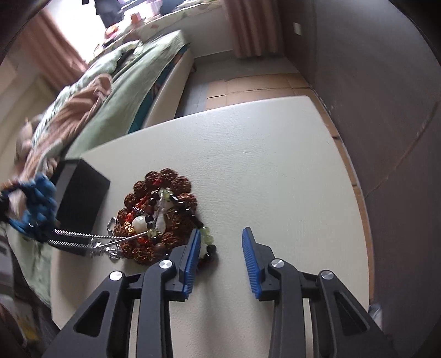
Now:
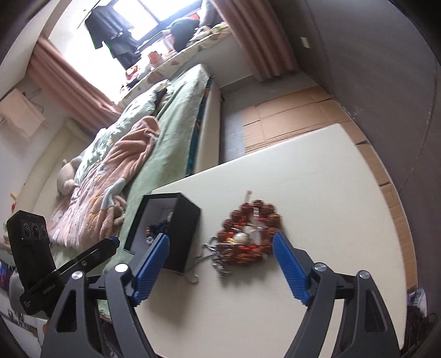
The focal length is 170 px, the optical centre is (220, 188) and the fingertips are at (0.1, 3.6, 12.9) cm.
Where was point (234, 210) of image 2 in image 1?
[137, 182]
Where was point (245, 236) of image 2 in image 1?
[142, 222]
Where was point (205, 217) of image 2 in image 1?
[114, 192]
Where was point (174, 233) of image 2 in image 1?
[68, 208]
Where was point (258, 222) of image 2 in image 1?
[166, 203]
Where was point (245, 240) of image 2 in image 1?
[141, 228]
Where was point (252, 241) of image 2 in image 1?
[152, 228]
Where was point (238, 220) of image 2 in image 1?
[141, 197]
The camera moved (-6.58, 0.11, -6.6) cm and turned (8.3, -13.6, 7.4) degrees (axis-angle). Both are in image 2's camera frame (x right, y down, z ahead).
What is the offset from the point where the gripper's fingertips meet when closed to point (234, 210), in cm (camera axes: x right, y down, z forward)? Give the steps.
In image 1: (137, 182)
Lens distortion: too large to triangulate
Estimated depth ≈ 24.2 cm
Right of the camera = (x − centre x) × depth ÷ focal length = (234 − 220) × 24.2 ÷ 170 = 2.0 cm
Down from the camera = (y − centre y) × depth ÷ focal length = (210 − 188) × 24.2 ÷ 170 = 3.1 cm
From the fingertips = (right, down, depth) − fingertips = (2.0, 3.1, 24.2) − (0.1, 3.6, 12.9) = (1.9, -0.5, 11.3) cm
Would the fingertips close on that exact spot? no
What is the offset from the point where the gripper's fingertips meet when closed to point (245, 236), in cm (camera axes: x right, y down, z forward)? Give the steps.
In image 1: (142, 222)
Lens distortion: too large to triangulate
Estimated depth ≈ 21.3 cm
Right of the camera ≈ 3.2 cm
Down from the camera ≈ 6.3 cm
From the fingertips = (right, down, depth) − fingertips = (3.2, 6.3, 21.3) − (0.1, 3.6, 12.9) = (3.1, 2.7, 8.4) cm
Would the fingertips close on that exact spot? no
